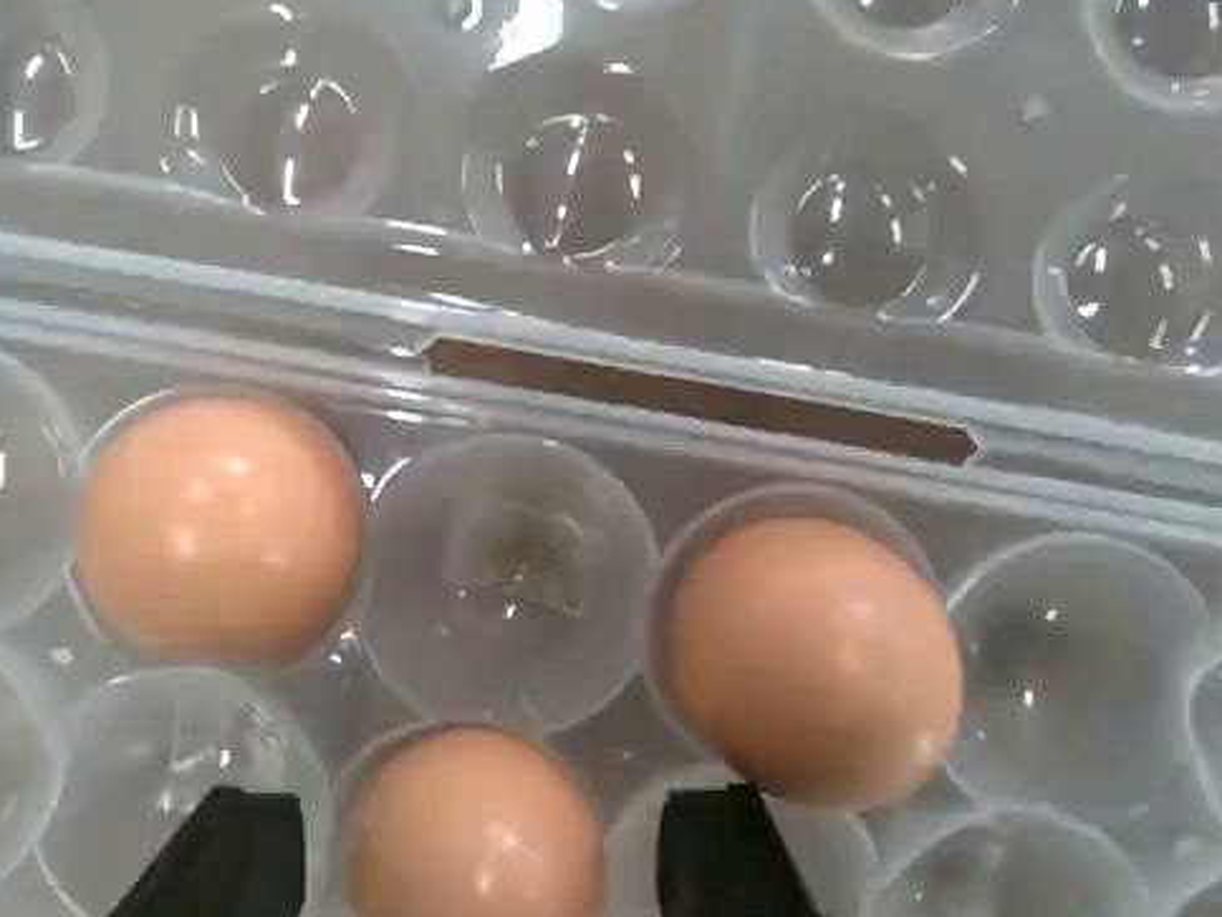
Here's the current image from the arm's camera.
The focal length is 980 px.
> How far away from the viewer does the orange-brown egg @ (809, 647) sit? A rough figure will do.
6 inches
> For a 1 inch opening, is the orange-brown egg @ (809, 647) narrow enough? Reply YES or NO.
NO
